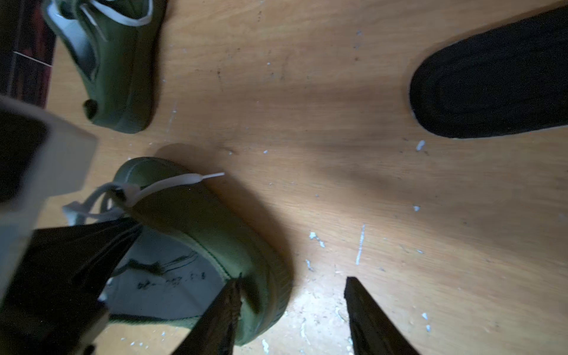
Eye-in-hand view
- I'd like the distance from the camera to the spot at [375, 57]. Give it in cm.
- 16.9 centimeters
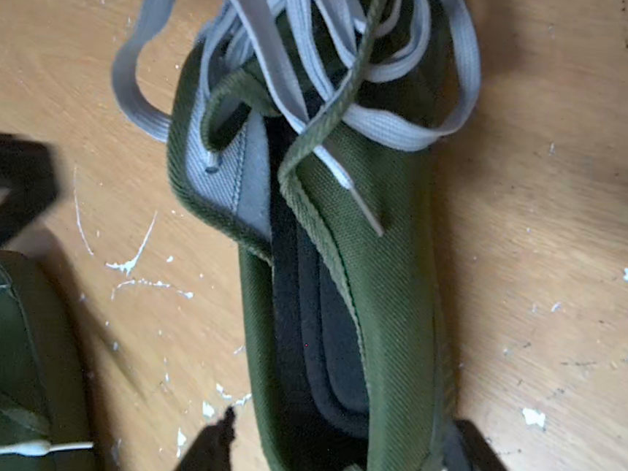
- I'd like the distance from the camera to the spot at [265, 67]. Give it in cm.
- 12.6 centimeters
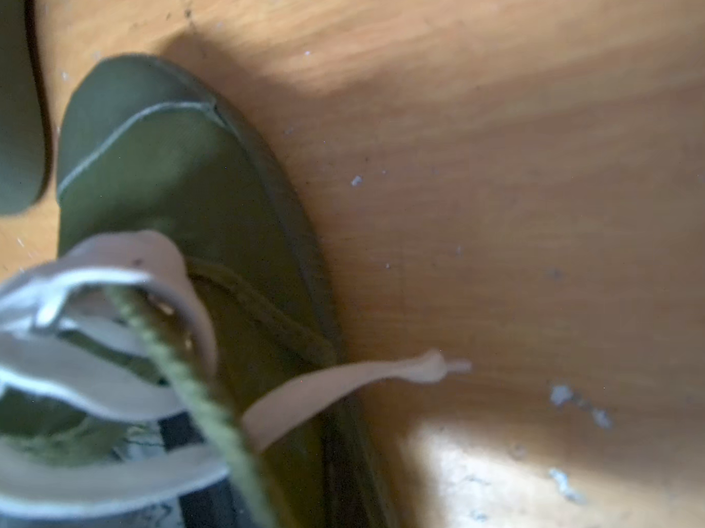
- I'd like the distance from the camera to the spot at [511, 466]. Give it in cm.
- 11.5 centimeters
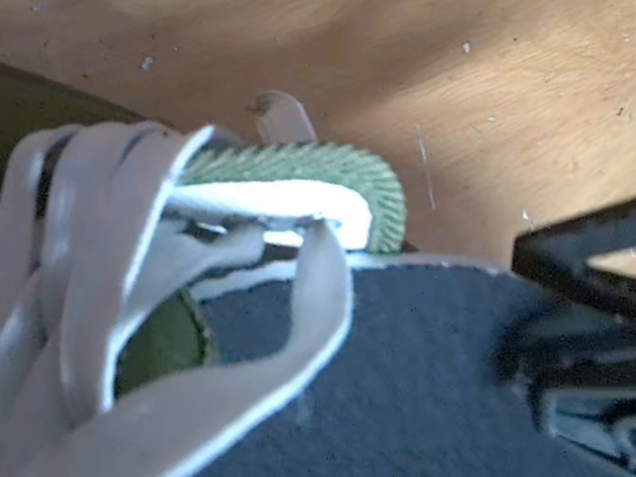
- I'd like the distance from the camera to the spot at [129, 8]. Give it in cm.
- 18.5 centimeters
